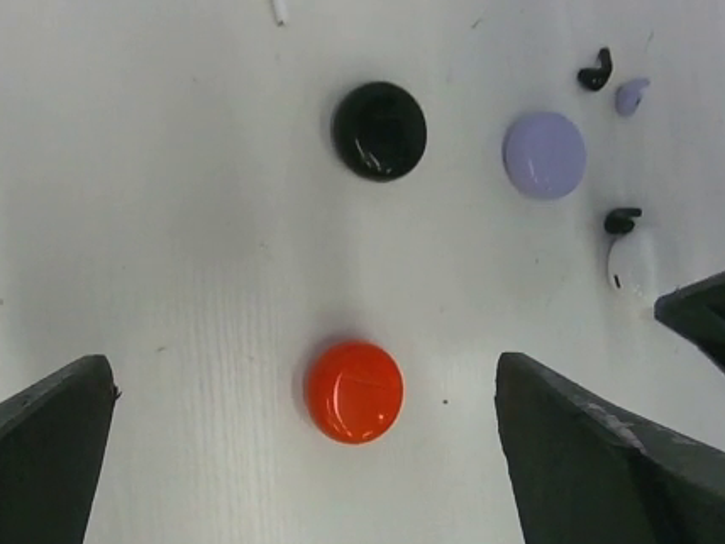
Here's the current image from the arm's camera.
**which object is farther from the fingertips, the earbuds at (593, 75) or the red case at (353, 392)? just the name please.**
the earbuds

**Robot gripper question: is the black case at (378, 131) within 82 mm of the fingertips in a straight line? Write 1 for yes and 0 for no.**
0

